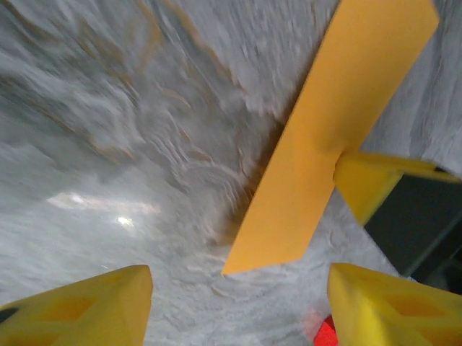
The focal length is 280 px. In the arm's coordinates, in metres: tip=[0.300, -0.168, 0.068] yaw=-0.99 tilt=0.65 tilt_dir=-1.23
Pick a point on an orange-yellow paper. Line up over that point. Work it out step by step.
Orange-yellow paper: at (374, 41)
Spot straight below the gripper: (165, 196)
Error right in the picture ≈ 0.138 m
Error up in the picture ≈ 0.053 m
Picture right, in the arm's axes = (cos(yaw), sin(yaw)) = (cos(-0.99), sin(-0.99)) = (0.549, -0.836)
Picture up, in the arm's axes = (-sin(yaw), cos(yaw)) = (0.836, 0.549)
Move = error right × picture right + error up × picture up = 0.138 × (0.549, -0.836) + 0.053 × (0.836, 0.549) = (0.120, -0.086) m
New position = tip + move = (0.300, -0.168) + (0.120, -0.086) = (0.420, -0.254) m
Length of the move = √(0.120² + (-0.086)²) = 0.148 m
Lined up before moving (within 0.02 m)? 0.148 ≥ 0.02, so no
